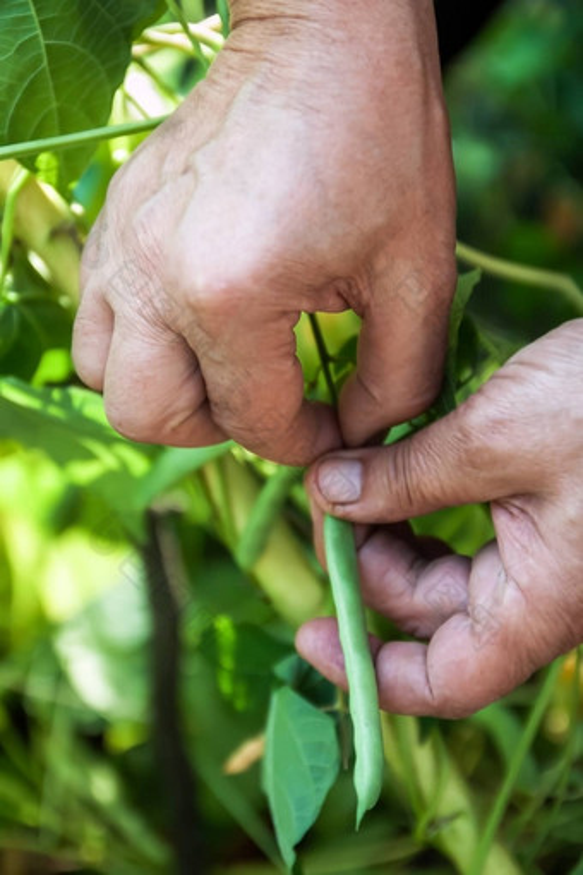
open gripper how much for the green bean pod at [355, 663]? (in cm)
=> About 0.8 cm across.
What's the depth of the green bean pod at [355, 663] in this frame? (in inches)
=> Maybe 24.1 in.
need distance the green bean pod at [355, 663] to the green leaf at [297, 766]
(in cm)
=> That's roughly 7.2 cm.
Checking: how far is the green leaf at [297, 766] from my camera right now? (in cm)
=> About 66.5 cm.
